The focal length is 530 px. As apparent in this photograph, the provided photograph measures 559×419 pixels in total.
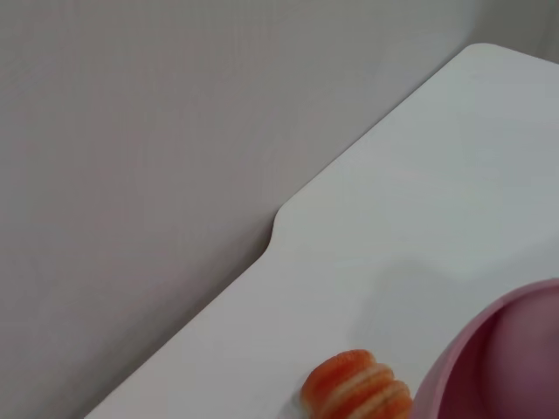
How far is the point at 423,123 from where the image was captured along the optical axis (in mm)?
533

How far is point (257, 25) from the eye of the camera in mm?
332

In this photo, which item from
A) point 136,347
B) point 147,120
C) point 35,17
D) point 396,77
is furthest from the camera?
point 396,77

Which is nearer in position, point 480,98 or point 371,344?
point 371,344

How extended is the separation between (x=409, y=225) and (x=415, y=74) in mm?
201

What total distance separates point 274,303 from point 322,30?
0.20 m

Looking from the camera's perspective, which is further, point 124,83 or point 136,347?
point 136,347

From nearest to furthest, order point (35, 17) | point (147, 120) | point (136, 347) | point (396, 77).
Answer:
point (35, 17), point (147, 120), point (136, 347), point (396, 77)

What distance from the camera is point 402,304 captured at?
0.38 m

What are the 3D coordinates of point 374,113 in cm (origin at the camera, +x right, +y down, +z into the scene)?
(9.9, -9.7, 52.4)

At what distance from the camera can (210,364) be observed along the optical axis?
1.169ft

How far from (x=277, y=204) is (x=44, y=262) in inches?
8.36

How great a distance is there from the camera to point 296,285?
1.308 feet

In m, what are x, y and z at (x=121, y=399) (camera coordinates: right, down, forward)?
(-0.097, 0.120, 0.342)

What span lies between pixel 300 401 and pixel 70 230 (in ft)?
0.55

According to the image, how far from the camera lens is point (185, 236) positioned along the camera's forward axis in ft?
1.23

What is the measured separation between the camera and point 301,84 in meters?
0.40

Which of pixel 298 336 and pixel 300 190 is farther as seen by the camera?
pixel 300 190

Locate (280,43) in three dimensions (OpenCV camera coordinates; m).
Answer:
(0.005, -0.114, 0.360)

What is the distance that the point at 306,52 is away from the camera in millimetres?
388

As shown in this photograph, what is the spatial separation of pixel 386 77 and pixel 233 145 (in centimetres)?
21.1

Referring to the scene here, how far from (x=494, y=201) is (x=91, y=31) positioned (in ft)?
1.14

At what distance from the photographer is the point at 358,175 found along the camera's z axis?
48.3 cm
